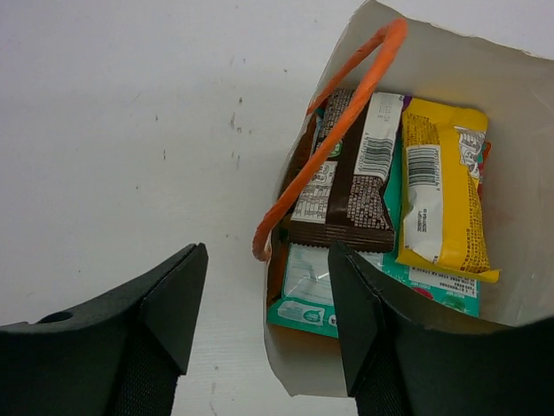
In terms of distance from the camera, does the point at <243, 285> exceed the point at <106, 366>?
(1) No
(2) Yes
2

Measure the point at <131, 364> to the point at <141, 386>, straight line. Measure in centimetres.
0.9 centimetres

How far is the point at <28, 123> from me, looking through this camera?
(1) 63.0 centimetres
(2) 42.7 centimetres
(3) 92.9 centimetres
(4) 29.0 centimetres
2

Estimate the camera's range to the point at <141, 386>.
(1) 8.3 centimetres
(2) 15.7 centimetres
1

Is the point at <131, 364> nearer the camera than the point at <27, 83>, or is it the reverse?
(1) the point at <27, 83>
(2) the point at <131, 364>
2

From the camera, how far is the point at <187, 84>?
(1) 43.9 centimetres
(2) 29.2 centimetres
1

